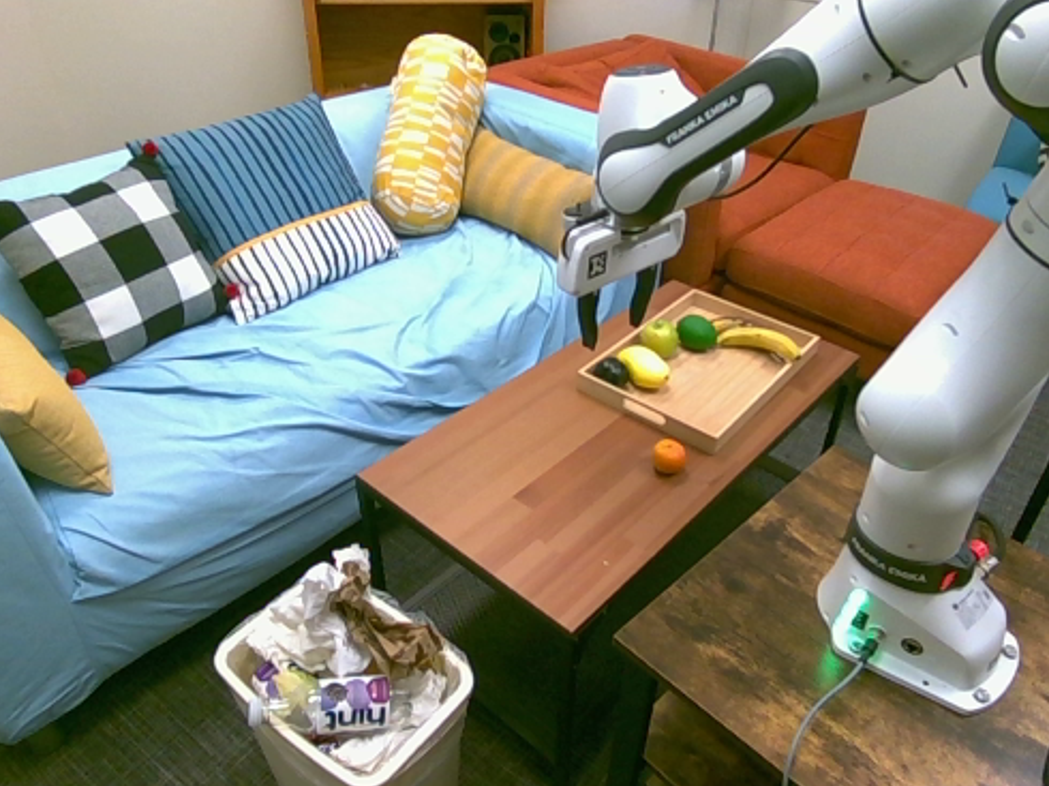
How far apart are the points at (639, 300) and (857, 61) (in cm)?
48.0
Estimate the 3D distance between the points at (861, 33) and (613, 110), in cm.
30.4
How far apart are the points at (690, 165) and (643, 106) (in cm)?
15.3
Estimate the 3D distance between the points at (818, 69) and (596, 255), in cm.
36.1
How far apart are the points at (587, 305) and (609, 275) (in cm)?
5.0
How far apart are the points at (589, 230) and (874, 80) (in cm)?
37.3
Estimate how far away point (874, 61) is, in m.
0.718
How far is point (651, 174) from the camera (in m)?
0.850
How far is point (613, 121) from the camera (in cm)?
95.8
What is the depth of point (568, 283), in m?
1.033
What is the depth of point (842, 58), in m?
0.727
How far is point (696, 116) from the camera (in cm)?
80.1
